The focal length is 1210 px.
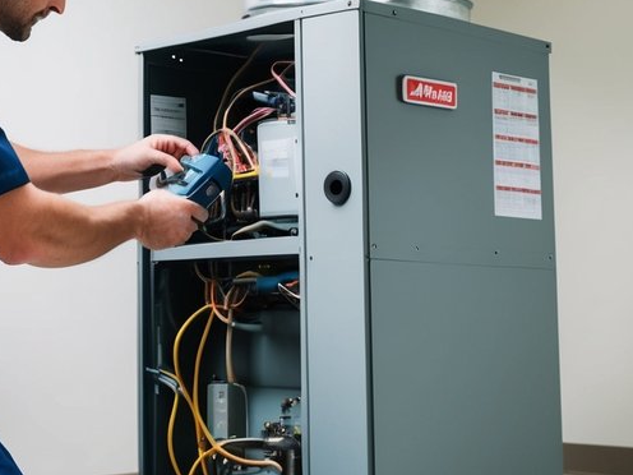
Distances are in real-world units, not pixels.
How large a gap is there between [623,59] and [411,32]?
2233mm

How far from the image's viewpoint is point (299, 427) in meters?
2.33

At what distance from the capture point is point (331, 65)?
2.19m

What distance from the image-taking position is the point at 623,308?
4.31 meters

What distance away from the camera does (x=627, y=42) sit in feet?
14.1

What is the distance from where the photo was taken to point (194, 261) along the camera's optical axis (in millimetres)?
2514

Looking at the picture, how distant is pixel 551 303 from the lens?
102 inches

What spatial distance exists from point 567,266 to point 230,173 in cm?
254

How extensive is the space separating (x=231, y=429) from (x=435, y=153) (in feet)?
2.23

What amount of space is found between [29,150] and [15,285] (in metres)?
1.04

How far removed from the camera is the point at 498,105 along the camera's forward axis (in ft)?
8.08

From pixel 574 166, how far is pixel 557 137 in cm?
13

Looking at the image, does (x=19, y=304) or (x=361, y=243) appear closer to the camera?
(x=361, y=243)

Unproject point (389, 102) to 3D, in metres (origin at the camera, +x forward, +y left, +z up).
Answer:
(2.21, -0.13, 0.24)

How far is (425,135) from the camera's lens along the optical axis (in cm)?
228

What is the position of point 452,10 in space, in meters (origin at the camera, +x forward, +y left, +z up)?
(2.50, -0.28, 0.46)

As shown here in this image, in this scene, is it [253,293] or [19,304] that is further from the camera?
[19,304]

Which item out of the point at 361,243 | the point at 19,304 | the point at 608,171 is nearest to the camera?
the point at 361,243

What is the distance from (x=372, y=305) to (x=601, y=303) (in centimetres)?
240

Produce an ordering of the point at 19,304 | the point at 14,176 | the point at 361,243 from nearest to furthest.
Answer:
the point at 14,176 → the point at 361,243 → the point at 19,304

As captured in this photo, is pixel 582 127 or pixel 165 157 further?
pixel 582 127

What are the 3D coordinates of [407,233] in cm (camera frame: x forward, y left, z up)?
(223, -16, 1)

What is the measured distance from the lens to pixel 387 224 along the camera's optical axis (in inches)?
86.2
